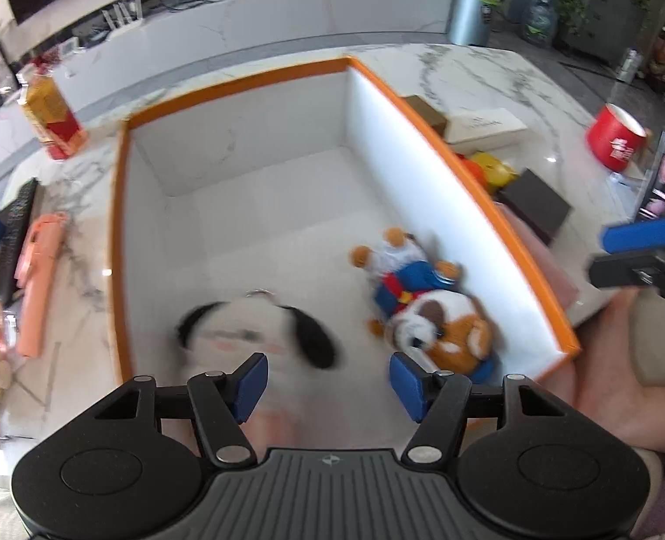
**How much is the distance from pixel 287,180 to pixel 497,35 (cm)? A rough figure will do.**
About 248 cm, straight-line.

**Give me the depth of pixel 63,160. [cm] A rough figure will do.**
The camera is 38 cm from pixel 63,160.

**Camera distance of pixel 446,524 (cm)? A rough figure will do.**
The camera is 4 cm from pixel 446,524.

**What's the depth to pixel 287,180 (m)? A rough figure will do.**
Roughly 0.33 m from the viewpoint.

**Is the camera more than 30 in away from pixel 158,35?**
yes

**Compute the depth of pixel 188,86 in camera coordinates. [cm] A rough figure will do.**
Estimated at 45 cm.

